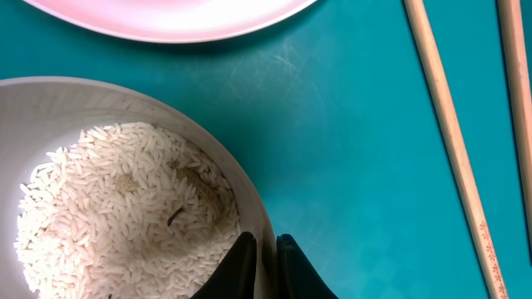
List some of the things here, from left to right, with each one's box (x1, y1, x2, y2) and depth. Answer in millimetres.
- white rice: [14, 123, 239, 299]; 114 mm
- pink plate: [24, 0, 316, 43]; 106 mm
- wooden chopstick: [404, 0, 508, 299]; 128 mm

